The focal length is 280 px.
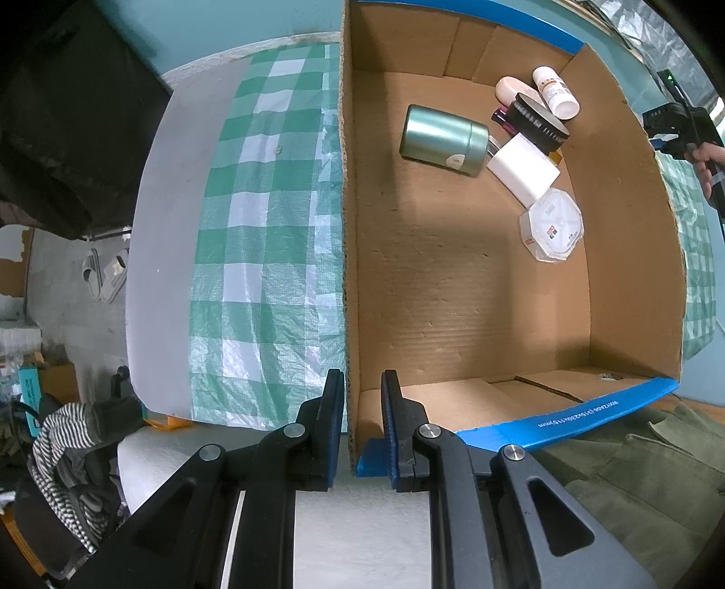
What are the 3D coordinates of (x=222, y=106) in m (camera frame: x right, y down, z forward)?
(-0.144, -0.206, 0.207)

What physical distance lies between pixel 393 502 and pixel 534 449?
0.549 m

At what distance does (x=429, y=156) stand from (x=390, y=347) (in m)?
0.145

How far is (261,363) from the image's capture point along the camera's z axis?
19.6 cm

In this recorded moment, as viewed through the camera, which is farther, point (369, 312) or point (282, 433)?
point (369, 312)

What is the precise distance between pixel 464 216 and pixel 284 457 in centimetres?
20.2

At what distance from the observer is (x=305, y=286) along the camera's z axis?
19.8 centimetres

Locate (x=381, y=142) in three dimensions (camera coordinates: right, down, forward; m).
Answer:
(0.017, -0.135, 0.203)

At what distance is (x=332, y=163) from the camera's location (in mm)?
202

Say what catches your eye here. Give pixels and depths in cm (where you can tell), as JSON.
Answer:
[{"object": "black brush", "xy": [537, 119], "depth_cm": 15.4}, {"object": "open cardboard box", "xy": [350, 254]}, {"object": "octagonal white case", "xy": [551, 224], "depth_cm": 17.9}, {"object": "green checked plastic cover", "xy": [268, 254], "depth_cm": 20.0}, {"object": "white bottle", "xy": [555, 92]}, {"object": "green metal can", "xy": [441, 140], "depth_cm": 16.6}]

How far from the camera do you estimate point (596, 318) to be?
0.186 metres

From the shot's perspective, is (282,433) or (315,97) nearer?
(282,433)

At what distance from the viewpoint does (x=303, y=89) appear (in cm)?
20.7

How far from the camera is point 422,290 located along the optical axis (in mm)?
198

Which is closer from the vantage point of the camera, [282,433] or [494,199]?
[282,433]

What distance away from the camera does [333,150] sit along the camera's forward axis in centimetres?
20.3

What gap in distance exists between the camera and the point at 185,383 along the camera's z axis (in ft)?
0.644

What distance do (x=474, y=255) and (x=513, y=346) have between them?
7.9 cm
